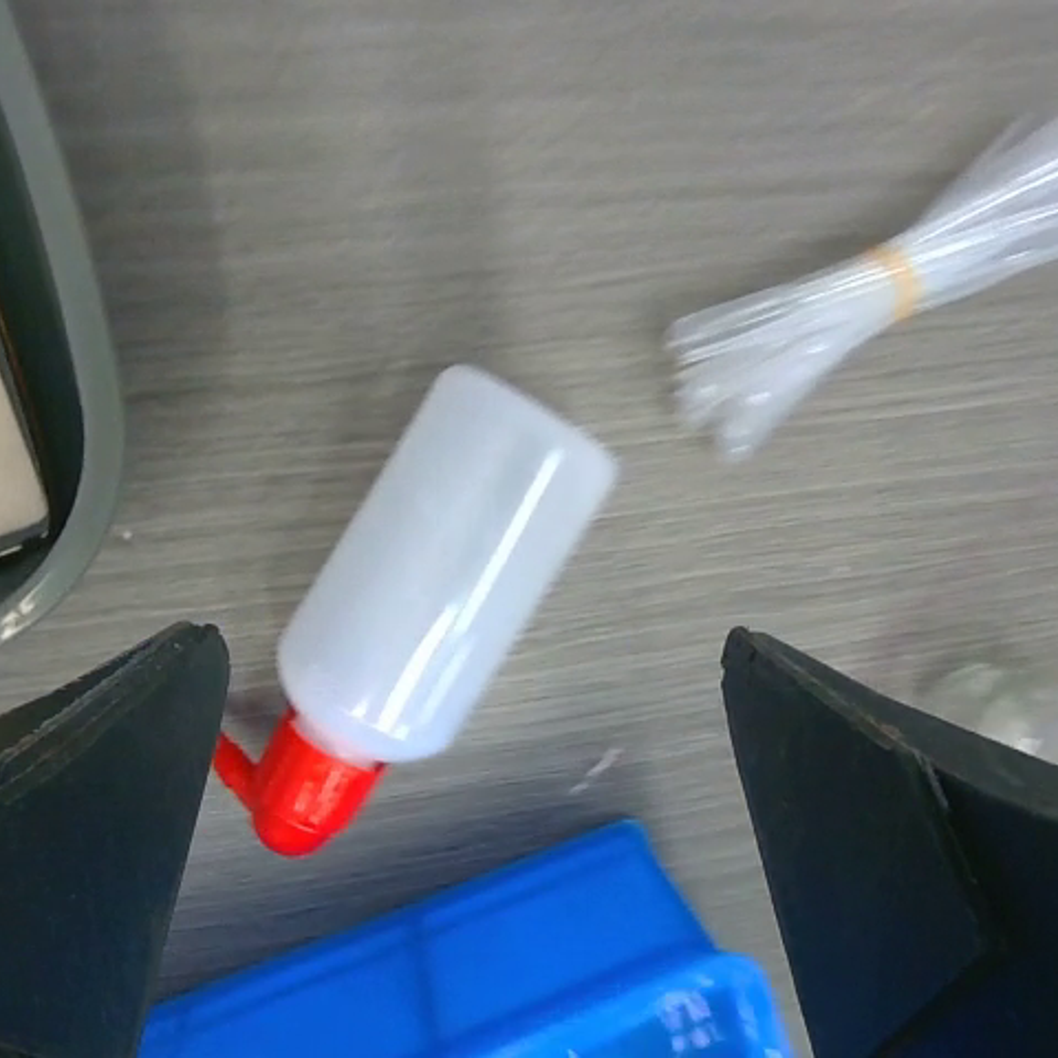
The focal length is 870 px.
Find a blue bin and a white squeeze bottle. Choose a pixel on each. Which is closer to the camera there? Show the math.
Blue bin: at (569, 953), depth ≈ 25.2 cm
White squeeze bottle: at (492, 486), depth ≈ 22.7 cm
Depths: 22.7 < 25.2
Answer: white squeeze bottle
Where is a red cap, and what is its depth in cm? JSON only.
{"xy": [300, 794], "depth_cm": 24.5}
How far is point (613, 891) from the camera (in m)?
0.27
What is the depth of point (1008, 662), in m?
0.33
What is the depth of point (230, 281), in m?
0.26
